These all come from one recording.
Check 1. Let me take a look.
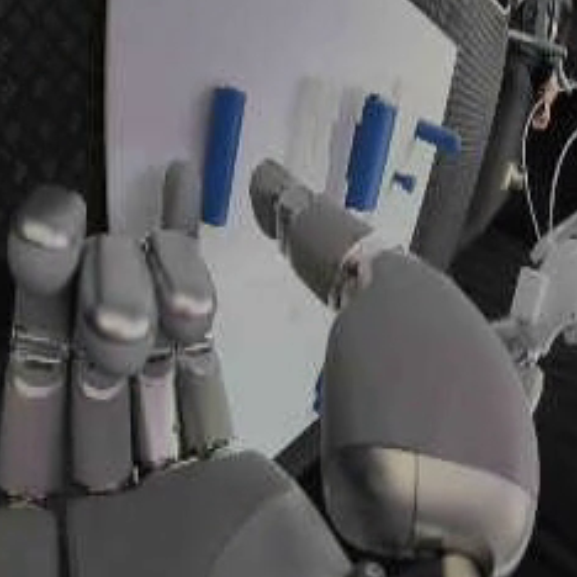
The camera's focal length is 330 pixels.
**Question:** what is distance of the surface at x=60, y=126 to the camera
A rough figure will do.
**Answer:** Close to 94 mm.

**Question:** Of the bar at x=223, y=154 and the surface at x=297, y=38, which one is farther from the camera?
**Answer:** It would be the surface at x=297, y=38.

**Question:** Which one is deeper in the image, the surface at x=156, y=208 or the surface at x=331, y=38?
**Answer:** Farther: the surface at x=331, y=38

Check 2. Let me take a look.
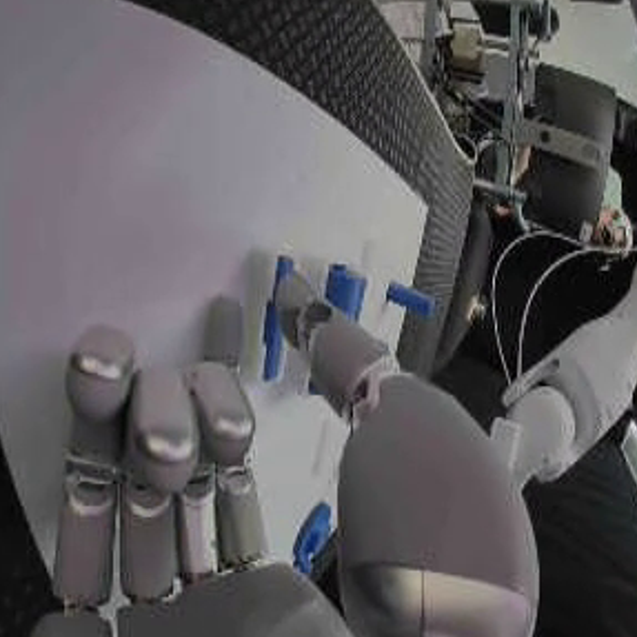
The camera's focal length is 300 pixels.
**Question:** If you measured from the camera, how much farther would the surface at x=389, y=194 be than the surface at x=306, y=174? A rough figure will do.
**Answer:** 88 mm more distance.

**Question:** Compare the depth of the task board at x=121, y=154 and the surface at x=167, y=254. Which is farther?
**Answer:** The surface at x=167, y=254 sits farther back.

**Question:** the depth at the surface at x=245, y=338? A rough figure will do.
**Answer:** Looks like 139 mm.

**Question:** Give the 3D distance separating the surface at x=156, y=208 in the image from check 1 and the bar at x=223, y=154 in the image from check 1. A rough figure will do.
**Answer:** Looks like 35 mm.

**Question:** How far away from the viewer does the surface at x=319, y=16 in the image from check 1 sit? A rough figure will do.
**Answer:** 157 mm or so.

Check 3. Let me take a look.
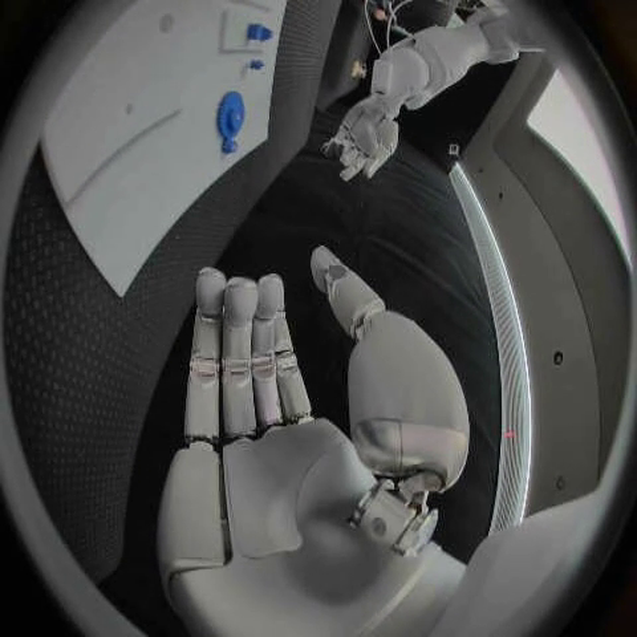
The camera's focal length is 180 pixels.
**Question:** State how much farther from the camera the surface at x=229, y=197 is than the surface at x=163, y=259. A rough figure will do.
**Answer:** The surface at x=229, y=197 is farther by 100 mm.

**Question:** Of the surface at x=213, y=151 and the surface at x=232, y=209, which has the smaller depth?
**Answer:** The surface at x=213, y=151.

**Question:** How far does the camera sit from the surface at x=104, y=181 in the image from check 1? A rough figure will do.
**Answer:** Maybe 114 mm.

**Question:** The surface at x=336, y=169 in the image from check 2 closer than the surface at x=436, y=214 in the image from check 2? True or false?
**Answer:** True

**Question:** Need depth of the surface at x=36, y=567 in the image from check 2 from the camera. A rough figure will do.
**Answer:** About 66 mm from the camera.

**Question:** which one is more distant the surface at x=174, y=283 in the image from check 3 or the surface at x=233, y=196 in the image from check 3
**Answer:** The surface at x=233, y=196 in the image from check 3 is more distant.

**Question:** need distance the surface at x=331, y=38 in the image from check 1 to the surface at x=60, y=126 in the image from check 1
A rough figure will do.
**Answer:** Straight line: 149 mm.

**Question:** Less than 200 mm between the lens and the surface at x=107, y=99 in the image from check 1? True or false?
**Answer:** True

